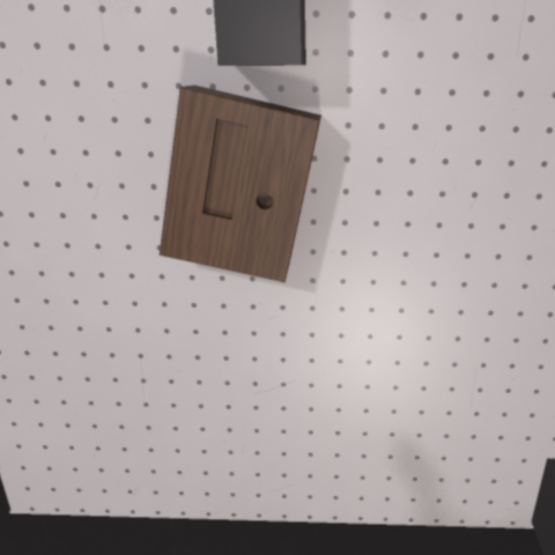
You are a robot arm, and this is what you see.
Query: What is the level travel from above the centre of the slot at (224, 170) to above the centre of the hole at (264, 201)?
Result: 2.1 cm
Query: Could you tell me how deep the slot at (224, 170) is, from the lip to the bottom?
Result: 0.4 cm
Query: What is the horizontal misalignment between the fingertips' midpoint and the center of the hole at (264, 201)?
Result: 2.6 cm
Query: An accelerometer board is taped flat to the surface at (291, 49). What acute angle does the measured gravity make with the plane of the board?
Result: 90°
